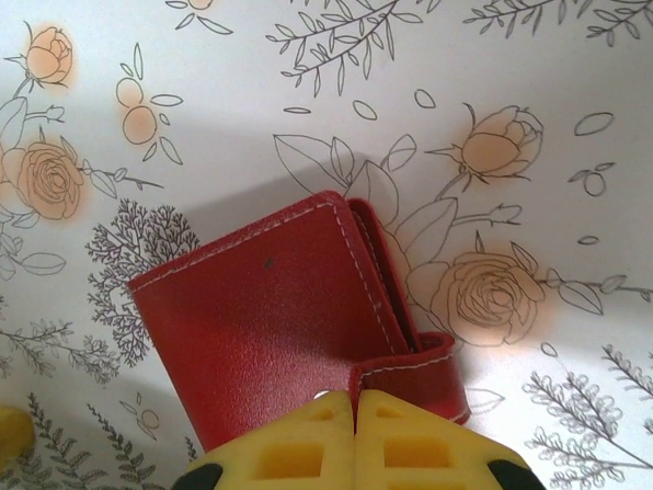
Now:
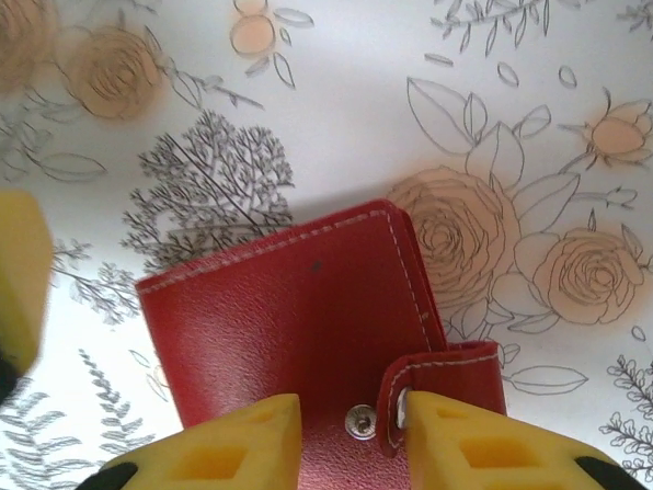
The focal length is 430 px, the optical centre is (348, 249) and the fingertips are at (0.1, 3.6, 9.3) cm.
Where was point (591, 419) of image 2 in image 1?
[514, 435]
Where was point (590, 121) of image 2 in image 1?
[456, 141]
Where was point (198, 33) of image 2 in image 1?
[99, 133]
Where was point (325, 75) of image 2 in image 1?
[204, 147]
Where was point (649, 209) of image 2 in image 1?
[537, 222]
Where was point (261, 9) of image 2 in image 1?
[140, 100]
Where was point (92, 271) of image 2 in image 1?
[79, 343]
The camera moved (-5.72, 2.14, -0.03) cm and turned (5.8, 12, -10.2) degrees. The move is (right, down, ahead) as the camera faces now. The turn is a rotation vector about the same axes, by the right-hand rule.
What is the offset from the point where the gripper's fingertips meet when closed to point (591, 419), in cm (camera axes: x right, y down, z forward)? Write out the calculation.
In image 1: (514, 435)
Lens distortion: small
Corrected for the turn = (514, 435) rotated by (-5.8, -12, 10.2) degrees = (385, 497)
Parallax in x = 385 - 591 = -206 px
Pixels from centre = 385 - 348 = 37 px
Depth = (focal length * move right - pixels from centre * move ahead) / parallax = (430 * (-5.72) - 37 * (-0.03)) / (-206) = (-2459.6 - (-1.11)) / (-206) = -2458.49 / (-206) = 11.9 cm
Right of the camera = (x - centre x) * depth / focal length = (591 - 348) * 11.9 / 430 = 6.7 cm
Down from the camera = (y - centre y) * depth / focal length = (419 - 249) * 11.9 / 430 = 4.7 cm
Offset = (right, down, depth) - fingertips = (6.7, 4.7, 11.9) - (0.1, 3.6, 9.3) = (6.6, 1.1, 2.6) cm
Between the fingers? no
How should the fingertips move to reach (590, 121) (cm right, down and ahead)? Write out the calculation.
In image 1: (456, 141)
Lens distortion: small
Corrected for the turn = (456, 141) rotated by (-5.8, -12, 10.2) degrees = (376, 201)
Parallax in x = 376 - 590 = -214 px
Pixels from centre = 376 - 348 = 28 px
Depth = (focal length * move right - pixels from centre * move ahead) / parallax = (430 * (-5.72) - 28 * (-0.03)) / (-214) = (-2459.6 - (-0.84)) / (-214) = -2458.76 / (-214) = 11.5 cm
Right of the camera = (x - centre x) * depth / focal length = (590 - 348) * 11.5 / 430 = 6.5 cm
Down from the camera = (y - centre y) * depth / focal length = (121 - 249) * 11.5 / 430 = -3.4 cm
Offset = (right, down, depth) - fingertips = (6.5, -3.4, 11.5) - (0.1, 3.6, 9.3) = (6.4, -7.0, 2.2) cm
Between the fingers? no
